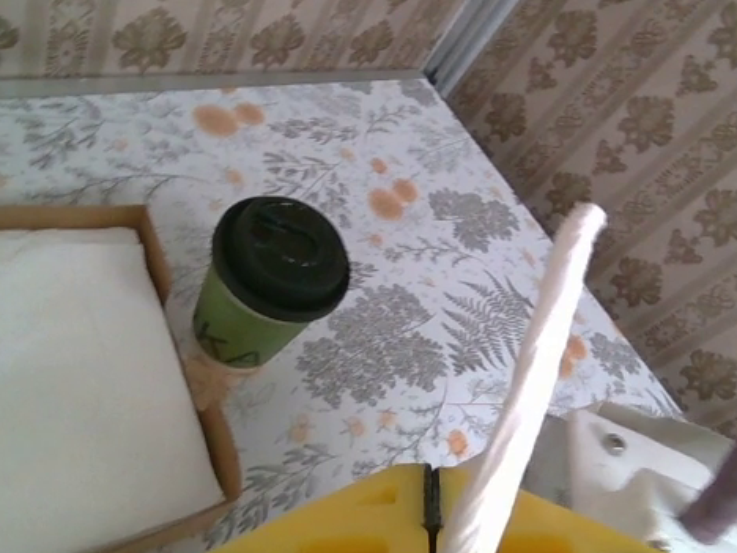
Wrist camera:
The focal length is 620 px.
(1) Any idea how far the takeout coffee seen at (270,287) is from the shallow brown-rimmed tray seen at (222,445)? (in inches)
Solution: 3.8
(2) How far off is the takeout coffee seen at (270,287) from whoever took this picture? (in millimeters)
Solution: 356
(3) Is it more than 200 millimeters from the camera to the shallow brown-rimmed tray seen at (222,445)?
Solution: Yes
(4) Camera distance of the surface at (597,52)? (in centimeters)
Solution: 71.3
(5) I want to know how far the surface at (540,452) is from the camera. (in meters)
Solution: 0.147
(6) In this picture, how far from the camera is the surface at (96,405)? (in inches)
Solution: 13.8
